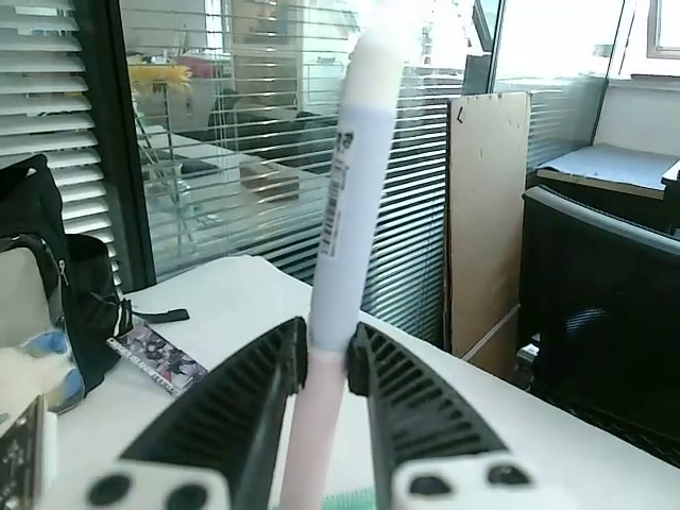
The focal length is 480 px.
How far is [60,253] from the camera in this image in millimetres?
442

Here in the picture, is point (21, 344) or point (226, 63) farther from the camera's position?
point (226, 63)

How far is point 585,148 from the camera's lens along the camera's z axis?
5.304 feet

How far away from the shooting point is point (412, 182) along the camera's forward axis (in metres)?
1.093

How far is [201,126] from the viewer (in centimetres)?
72.1

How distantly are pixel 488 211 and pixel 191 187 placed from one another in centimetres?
72.6

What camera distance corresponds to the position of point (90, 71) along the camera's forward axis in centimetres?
57.4

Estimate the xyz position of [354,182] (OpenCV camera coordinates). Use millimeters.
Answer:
(1, -18, 119)

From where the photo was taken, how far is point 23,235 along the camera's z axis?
407 millimetres

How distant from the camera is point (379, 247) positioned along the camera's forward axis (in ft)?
3.568

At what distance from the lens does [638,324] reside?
0.526 m

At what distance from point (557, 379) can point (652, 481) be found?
0.280m

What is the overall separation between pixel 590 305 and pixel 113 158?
0.622 meters

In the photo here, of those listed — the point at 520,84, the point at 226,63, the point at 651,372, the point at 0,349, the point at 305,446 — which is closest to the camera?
the point at 305,446

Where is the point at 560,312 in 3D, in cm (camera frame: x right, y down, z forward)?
(27.3, 7.5, 62.5)

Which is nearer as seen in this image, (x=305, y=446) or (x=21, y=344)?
(x=305, y=446)

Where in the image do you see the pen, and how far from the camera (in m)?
(351, 191), 0.120 m

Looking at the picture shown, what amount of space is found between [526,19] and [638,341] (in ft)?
2.951
